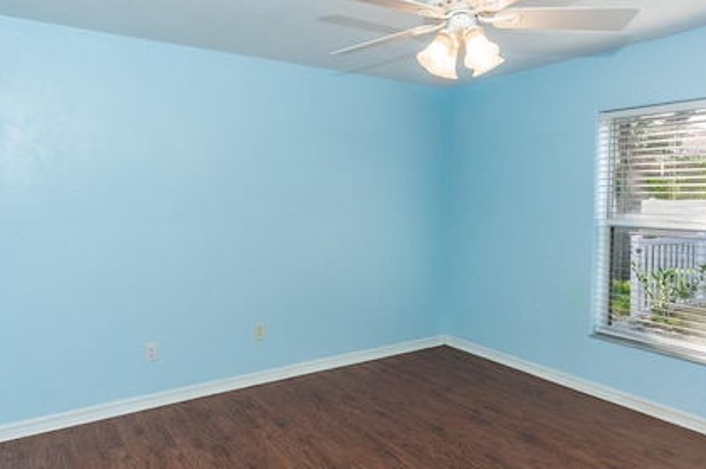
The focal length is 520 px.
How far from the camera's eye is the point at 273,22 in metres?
2.91

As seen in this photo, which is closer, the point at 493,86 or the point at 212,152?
the point at 212,152

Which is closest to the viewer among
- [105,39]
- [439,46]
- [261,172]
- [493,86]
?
[439,46]

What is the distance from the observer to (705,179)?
3256mm

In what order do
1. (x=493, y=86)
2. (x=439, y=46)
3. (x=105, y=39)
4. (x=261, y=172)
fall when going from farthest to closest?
(x=493, y=86)
(x=261, y=172)
(x=105, y=39)
(x=439, y=46)

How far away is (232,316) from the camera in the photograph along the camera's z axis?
12.1 feet

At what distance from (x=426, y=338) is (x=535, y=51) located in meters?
2.58

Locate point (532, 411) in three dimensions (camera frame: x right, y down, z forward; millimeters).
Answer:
(1159, 1149, 3517)

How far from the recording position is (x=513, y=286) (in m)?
4.35

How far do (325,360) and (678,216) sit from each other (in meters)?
2.65

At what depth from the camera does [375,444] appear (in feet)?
9.87

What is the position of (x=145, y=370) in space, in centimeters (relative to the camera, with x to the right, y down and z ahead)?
(-135, 88, 335)

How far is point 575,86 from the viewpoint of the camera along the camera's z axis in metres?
3.84

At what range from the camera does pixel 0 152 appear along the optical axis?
110 inches

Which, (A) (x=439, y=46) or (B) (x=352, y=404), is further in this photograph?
(B) (x=352, y=404)

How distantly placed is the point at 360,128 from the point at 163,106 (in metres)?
1.62

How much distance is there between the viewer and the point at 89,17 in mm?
2776

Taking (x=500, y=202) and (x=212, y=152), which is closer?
(x=212, y=152)

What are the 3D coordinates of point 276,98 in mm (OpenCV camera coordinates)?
(-569, -1003, 3798)

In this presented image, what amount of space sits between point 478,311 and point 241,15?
3.14m

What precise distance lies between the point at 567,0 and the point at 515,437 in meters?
2.40

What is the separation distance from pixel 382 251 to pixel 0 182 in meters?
2.82

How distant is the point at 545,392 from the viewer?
151 inches
